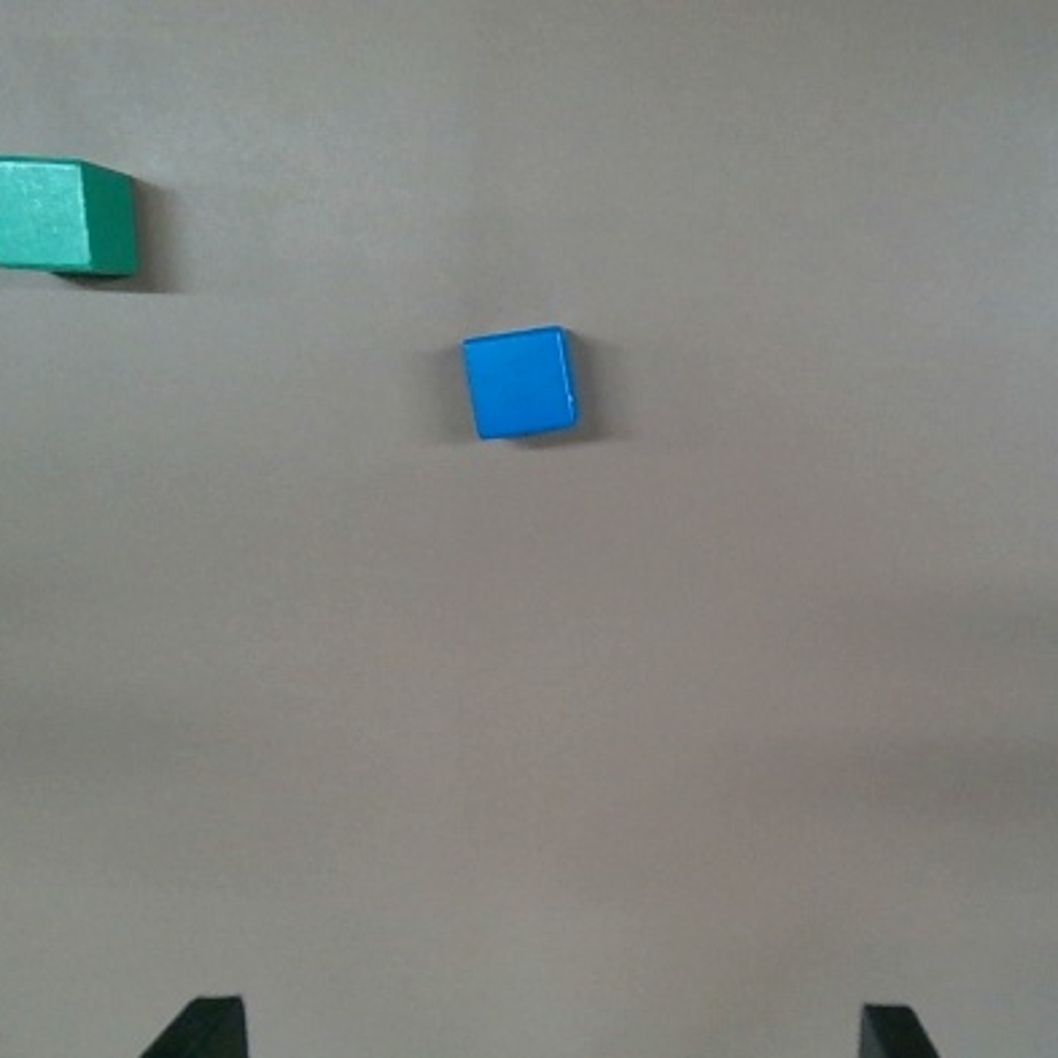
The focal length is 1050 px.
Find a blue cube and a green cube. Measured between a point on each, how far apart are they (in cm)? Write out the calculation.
Blue cube: pixel (523, 383), depth ≈ 51.3 cm
Green cube: pixel (57, 216), depth ≈ 49.0 cm
Gap in the image plane ≈ 23.1 cm
Depth gap = 51.3 - 49.0 = 2.3 cm
Total distance = √(gap in the image plane² + depth gap²) = √(23.1² + 2.3²) = 23.2 cm
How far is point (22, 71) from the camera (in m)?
0.516
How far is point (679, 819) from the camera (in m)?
0.634
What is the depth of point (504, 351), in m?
0.510
